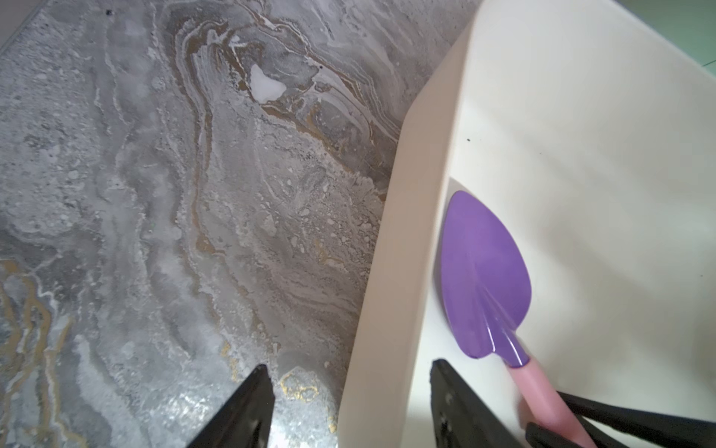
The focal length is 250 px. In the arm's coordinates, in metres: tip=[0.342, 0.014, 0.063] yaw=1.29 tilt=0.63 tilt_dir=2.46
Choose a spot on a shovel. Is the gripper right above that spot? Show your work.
Shovel: at (484, 271)
Going straight down, the gripper lands at: (327, 332)
Error right in the image ≈ 0.101 m
Error up in the image ≈ 0.031 m
Image right, in the arm's axes = (cos(yaw), sin(yaw)) = (cos(1.29), sin(1.29)) = (0.277, 0.961)
Image up, in the arm's axes = (-sin(yaw), cos(yaw)) = (-0.961, 0.277)
Move = error right · image right + error up · image up = 0.101 · (0.277, 0.961) + 0.031 · (-0.961, 0.277) = (-0.002, 0.106) m
Goal = tip + move = (0.342, 0.014) + (-0.002, 0.106) = (0.340, 0.120) m
Distance to move = √((-0.002)² + 0.106²) = 0.106 m
Lined up (within 0.02 m)? 0.106 ≥ 0.02, so no
